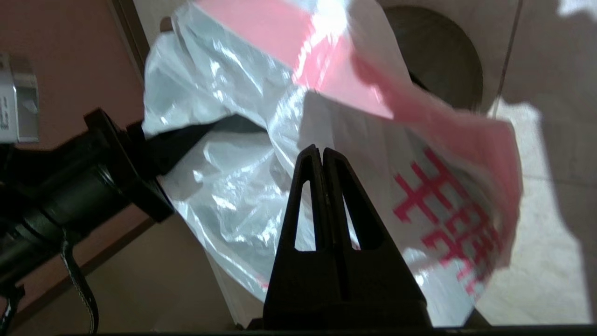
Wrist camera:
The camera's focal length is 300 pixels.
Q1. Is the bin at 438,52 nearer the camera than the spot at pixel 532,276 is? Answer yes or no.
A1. Yes.

